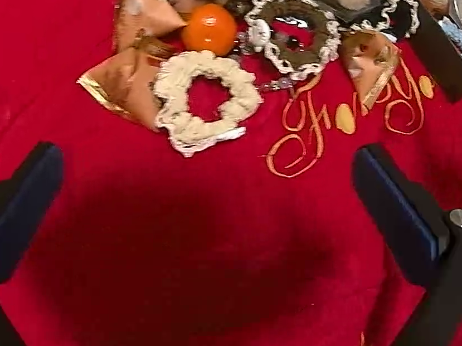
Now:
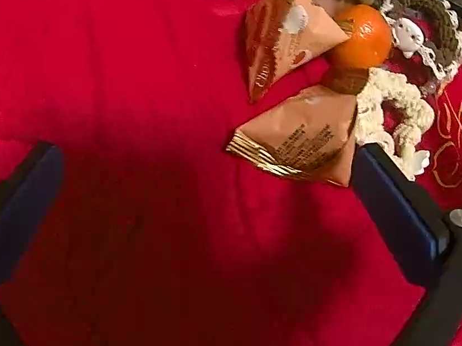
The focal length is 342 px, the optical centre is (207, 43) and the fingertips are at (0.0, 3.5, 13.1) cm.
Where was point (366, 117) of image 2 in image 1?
[166, 77]
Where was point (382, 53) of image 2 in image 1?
[219, 42]
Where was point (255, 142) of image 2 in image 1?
[96, 82]
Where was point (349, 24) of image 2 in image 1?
[191, 15]
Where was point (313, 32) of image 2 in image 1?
[149, 15]
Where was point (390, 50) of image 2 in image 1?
[232, 41]
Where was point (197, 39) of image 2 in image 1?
[92, 19]
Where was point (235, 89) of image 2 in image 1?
[103, 51]
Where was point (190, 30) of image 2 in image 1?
[90, 13]
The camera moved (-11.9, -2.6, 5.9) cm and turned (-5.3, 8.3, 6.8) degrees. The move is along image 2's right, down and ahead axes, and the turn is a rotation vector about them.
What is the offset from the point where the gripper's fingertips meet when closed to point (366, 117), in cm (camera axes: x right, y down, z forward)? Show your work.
In image 1: (166, 77)
Lens distortion: large, but it mostly cancels out here
Without the rotation = (166, 77) rotated by (5.3, -8.3, -6.8) degrees = (118, 53)
Shift in x = 118 - 366 = -248 px
Pixels from centre = 118 - 207 = -89 px
Depth = (focal length × move right - pixels from centre × move ahead) / shift = (342 × (-11.9) - (-89) × 5.9) / (-248) = (-4069.8 - (-525.1)) / (-248) = -3544.7 / (-248) = 14.3 cm
Right of the camera ≈ 7.3 cm
Down from the camera ≈ 3.4 cm
Offset = (right, down, depth) - fingertips = (7.3, 3.4, 14.3) - (0.0, 3.5, 13.1) = (7.3, -0.1, 1.2) cm
Is that point where the fingertips would close? no
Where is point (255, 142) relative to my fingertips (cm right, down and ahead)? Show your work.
In image 1: (96, 82)
Lens distortion: small
Without the rotation = (96, 82) rotated by (5.3, -8.3, -6.8) degrees = (43, 68)
Shift in x = 43 - 255 = -212 px
Pixels from centre = 43 - 207 = -164 px
Depth = (focal length × move right - pixels from centre × move ahead) / shift = (342 × (-11.9) - (-164) × 5.9) / (-212) = (-4069.8 - (-967.6)) / (-212) = -3102.2 / (-212) = 14.6 cm
Right of the camera ≈ 2.1 cm
Down from the camera ≈ 4.4 cm
Offset = (right, down, depth) - fingertips = (2.1, 4.4, 14.6) - (0.0, 3.5, 13.1) = (2.1, 0.9, 1.5) cm
Is that point where the fingertips would close? maybe
